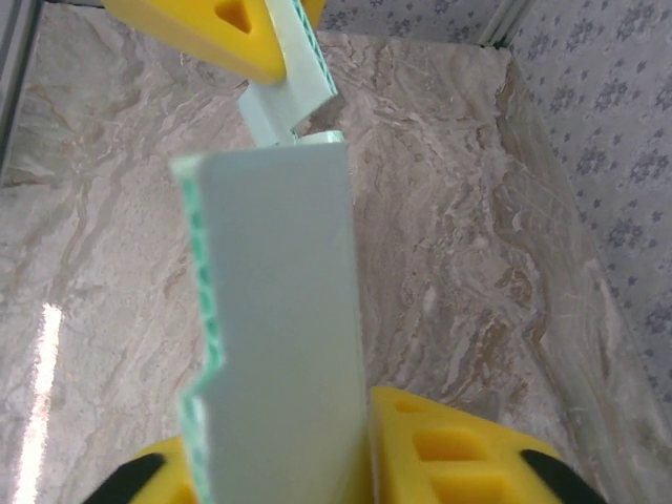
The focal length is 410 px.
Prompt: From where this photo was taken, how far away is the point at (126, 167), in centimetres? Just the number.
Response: 46.0

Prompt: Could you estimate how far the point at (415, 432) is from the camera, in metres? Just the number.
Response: 0.071

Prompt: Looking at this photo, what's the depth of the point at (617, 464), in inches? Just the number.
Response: 17.0

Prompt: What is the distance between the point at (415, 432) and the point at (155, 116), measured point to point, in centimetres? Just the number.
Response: 52.5

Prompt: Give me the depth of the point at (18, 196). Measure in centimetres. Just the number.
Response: 42.0

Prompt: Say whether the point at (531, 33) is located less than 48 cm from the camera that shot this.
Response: no

